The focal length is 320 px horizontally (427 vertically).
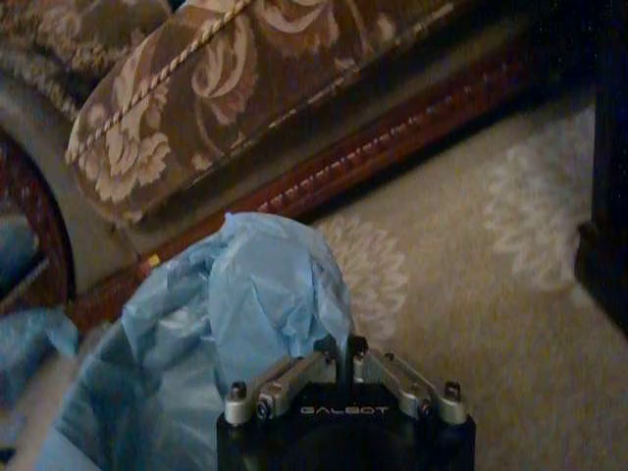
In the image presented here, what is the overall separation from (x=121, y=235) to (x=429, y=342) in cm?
74.3

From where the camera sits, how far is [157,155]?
62.4cm

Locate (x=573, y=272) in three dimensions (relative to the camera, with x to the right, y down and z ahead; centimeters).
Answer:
(37.4, 3.2, 46.4)

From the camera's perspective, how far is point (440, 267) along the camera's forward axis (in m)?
0.584

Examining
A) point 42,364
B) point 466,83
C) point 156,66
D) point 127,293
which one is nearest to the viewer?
point 156,66

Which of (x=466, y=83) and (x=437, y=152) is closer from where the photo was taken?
(x=466, y=83)

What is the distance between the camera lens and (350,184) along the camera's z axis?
2.472 feet

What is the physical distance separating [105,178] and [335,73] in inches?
19.14

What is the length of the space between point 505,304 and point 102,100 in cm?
77.4

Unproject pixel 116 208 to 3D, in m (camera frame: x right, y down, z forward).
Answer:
(-0.427, -0.055, 0.670)

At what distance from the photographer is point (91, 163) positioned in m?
0.637

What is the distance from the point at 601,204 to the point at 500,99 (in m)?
0.349

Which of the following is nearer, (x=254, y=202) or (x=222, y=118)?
(x=222, y=118)

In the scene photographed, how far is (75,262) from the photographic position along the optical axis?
81.4 cm

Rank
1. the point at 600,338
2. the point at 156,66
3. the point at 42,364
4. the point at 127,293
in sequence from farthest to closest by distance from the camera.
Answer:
1. the point at 42,364
2. the point at 127,293
3. the point at 156,66
4. the point at 600,338

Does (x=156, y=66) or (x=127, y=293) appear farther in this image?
(x=127, y=293)

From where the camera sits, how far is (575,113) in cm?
66.1

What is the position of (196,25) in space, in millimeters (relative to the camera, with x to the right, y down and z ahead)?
(-217, -292, 565)

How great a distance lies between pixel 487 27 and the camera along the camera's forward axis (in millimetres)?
629

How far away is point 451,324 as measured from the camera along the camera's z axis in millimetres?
505

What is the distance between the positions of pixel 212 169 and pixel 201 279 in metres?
0.437

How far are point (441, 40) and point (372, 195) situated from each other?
12.04 inches

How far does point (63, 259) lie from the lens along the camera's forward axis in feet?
2.634
